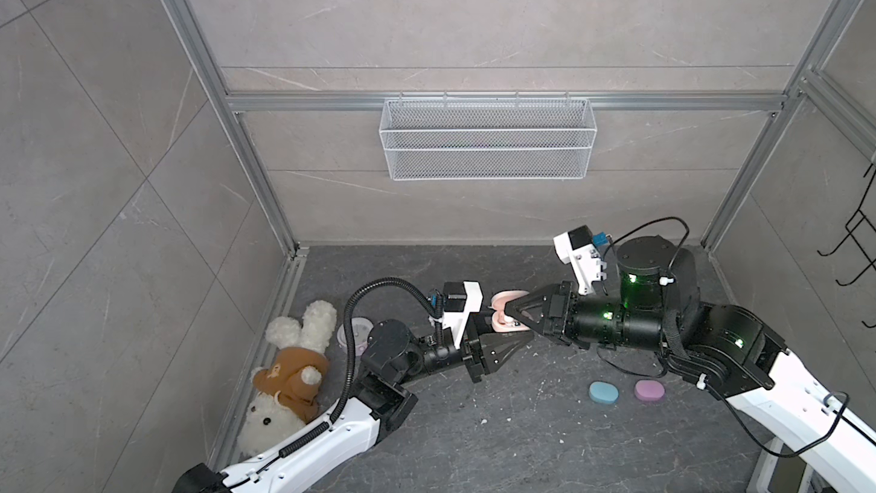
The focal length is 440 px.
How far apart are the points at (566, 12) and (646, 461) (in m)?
0.87
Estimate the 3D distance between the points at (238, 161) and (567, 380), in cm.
90.5
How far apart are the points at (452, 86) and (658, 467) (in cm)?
87.0
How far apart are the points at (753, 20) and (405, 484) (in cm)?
109.8
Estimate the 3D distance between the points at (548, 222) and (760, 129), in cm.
53.3
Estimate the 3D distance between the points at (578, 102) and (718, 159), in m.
0.40
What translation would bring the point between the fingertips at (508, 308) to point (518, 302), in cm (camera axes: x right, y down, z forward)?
1.1, -0.9, -1.7
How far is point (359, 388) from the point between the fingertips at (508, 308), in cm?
23.0
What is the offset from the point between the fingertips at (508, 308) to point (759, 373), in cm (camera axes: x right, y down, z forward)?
21.7, 4.8, -18.1
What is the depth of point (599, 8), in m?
0.81
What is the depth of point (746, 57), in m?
0.89
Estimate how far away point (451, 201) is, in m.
1.16
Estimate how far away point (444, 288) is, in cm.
57.7
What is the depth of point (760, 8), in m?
0.81
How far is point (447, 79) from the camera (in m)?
0.92
